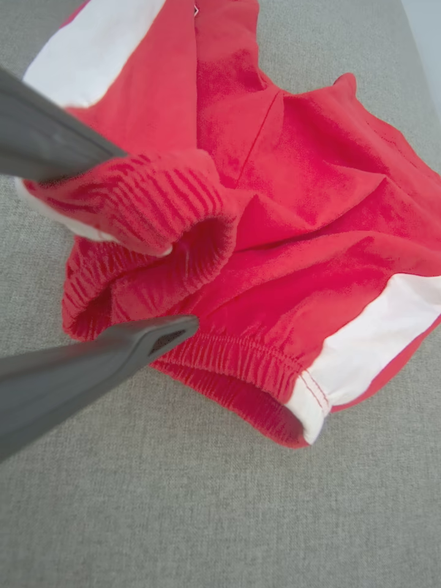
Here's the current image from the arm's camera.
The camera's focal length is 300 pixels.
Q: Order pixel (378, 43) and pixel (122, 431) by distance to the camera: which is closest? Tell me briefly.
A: Should be pixel (122, 431).
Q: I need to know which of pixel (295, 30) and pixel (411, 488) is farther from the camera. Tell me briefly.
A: Pixel (295, 30) lies farther out.
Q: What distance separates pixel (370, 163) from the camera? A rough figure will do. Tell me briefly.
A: Roughly 18 centimetres from the viewpoint.
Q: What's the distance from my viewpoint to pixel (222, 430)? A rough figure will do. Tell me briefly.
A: The depth is 14 centimetres.
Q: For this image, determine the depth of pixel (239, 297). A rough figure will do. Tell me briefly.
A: 14 centimetres.
